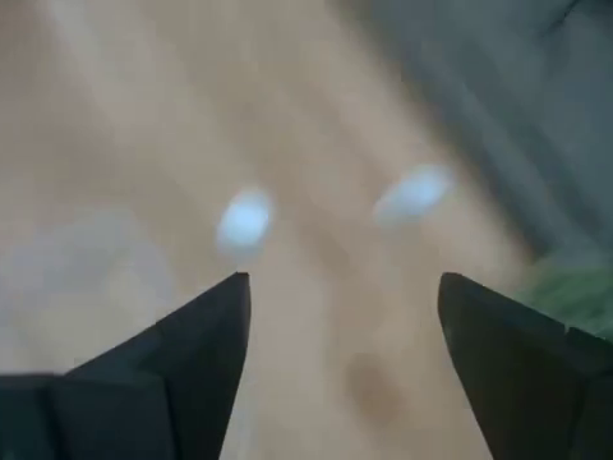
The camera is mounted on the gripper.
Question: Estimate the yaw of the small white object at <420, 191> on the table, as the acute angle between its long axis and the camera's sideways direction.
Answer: 41°

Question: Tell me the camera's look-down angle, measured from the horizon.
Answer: 64°

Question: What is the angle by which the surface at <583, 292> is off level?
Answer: 42°

